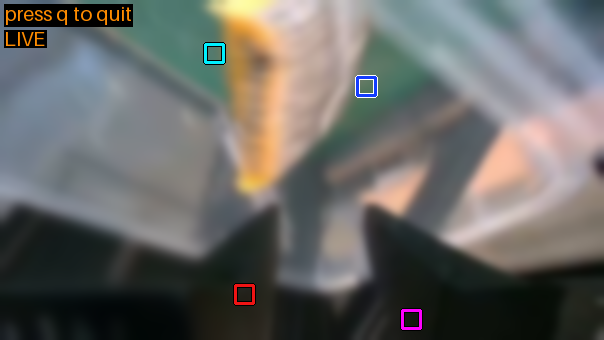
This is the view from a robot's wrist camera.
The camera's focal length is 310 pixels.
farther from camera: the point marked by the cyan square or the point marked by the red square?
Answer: The point marked by the cyan square.
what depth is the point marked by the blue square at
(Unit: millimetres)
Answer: Approx. 255 millimetres.
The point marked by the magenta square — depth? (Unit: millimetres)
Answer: Approx. 72 millimetres.
